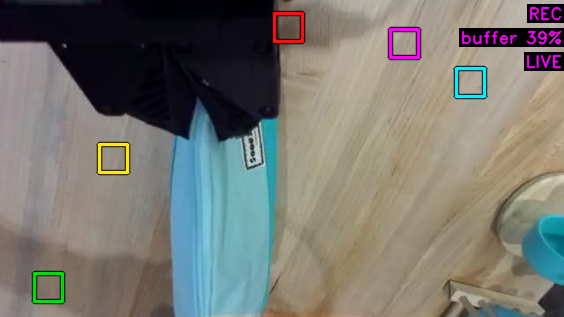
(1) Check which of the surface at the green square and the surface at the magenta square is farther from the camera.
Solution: surface at the green square
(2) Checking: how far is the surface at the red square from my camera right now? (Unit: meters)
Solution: 0.248
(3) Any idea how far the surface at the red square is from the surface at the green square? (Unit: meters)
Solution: 0.347
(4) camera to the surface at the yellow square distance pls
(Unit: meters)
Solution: 0.278
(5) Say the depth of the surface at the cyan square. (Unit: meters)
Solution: 0.276
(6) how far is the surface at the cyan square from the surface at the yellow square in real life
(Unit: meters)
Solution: 0.315
